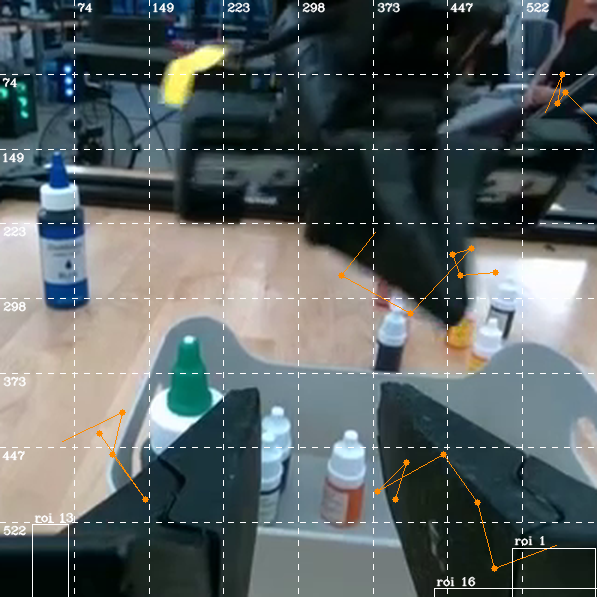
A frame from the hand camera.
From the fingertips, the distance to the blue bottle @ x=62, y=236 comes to 37 centimeters.
